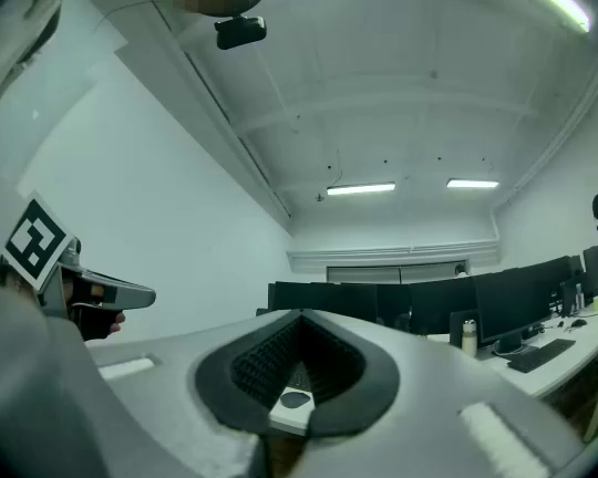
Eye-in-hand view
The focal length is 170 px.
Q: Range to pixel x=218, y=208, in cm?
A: 184.9 centimetres from the camera.
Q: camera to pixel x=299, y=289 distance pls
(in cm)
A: The camera is 87.1 centimetres from pixel x=299, y=289.
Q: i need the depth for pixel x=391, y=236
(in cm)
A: 352.8 centimetres from the camera.
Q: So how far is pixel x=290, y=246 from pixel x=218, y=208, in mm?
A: I'd say 2499 millimetres.
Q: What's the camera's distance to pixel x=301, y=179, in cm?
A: The camera is 347.5 centimetres from pixel x=301, y=179.
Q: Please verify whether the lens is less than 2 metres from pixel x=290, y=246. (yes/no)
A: No.
